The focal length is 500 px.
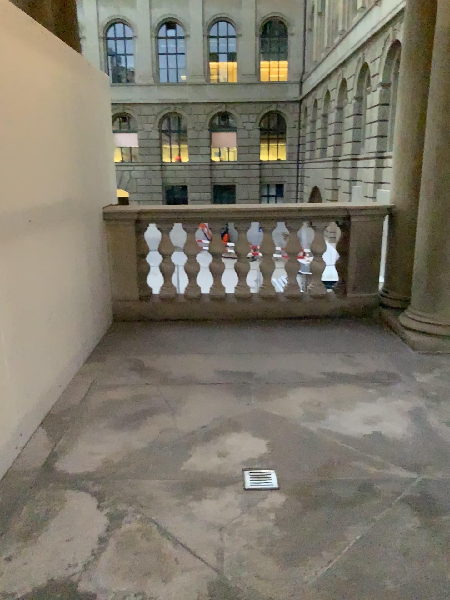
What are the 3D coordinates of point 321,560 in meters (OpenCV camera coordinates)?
(0.33, 0.91, 1.71)

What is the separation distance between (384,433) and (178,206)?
2536 millimetres

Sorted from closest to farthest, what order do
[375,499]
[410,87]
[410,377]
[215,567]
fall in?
[215,567] → [375,499] → [410,377] → [410,87]

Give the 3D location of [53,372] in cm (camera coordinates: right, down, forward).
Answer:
(-99, 46, 291)

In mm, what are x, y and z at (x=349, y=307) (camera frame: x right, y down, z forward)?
(1107, 121, 4402)

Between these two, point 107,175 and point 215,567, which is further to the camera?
point 107,175

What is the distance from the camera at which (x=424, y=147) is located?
386 centimetres

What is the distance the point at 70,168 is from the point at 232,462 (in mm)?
2186

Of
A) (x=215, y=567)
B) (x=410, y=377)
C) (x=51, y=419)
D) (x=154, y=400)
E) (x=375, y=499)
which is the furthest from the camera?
(x=410, y=377)

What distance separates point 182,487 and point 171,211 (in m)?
2.61

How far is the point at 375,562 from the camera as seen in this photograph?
170 cm

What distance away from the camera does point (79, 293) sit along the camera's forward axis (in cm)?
347

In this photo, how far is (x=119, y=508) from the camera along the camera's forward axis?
1.96 metres

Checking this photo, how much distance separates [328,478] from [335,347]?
5.40ft

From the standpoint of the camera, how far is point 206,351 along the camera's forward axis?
3609 millimetres

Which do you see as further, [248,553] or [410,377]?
[410,377]

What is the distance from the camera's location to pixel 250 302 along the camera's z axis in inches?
174

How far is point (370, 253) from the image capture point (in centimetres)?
429

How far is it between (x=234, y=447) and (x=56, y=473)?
2.68 ft

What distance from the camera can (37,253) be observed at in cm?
270

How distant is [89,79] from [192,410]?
264 centimetres

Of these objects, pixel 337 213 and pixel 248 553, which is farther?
pixel 337 213

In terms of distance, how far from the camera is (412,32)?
3.82m
